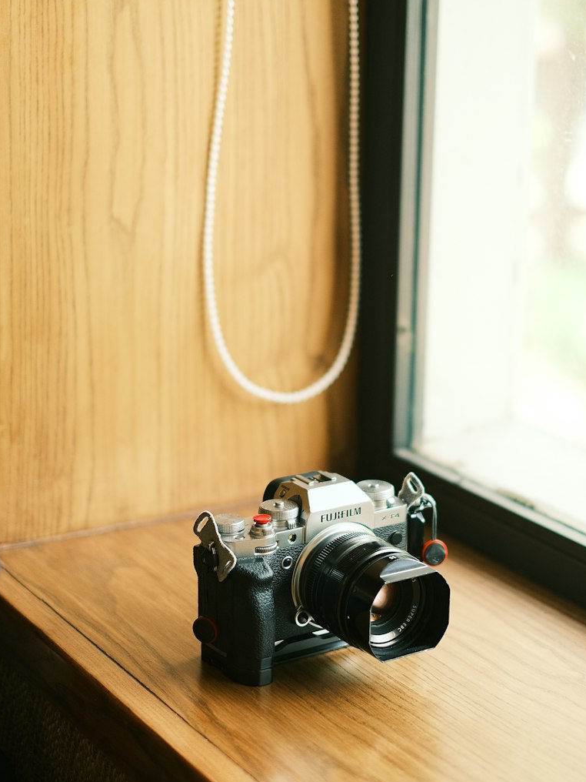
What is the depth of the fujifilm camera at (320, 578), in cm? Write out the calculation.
Opposite edges: (198, 588), (449, 588)
Real span: about 21.2 cm
Span in the image = 449 - 198 = 251 px
Focal length: about 1060 px
Distance = focal length * real span / span in the image = 1060 * 21.2 / 251 = 89.5 cm
